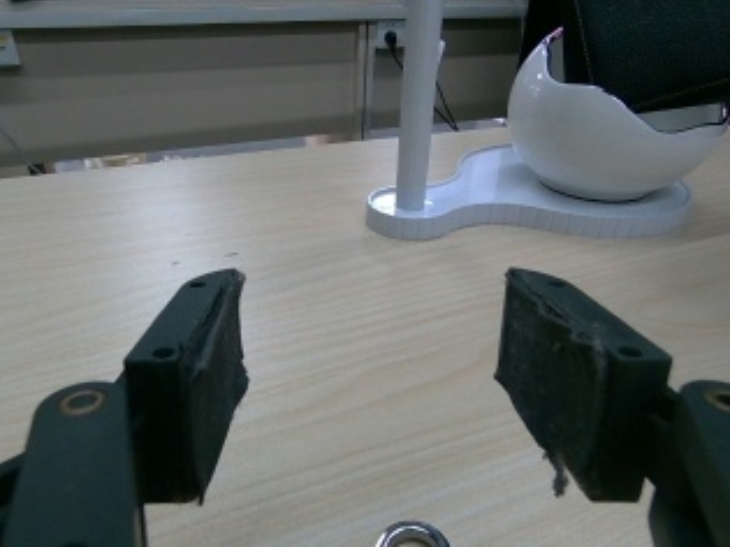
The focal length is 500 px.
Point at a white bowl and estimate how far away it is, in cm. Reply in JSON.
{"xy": [606, 154], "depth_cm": 31.3}
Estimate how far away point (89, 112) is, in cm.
144.8
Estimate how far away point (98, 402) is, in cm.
6.8
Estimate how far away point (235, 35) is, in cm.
148.2
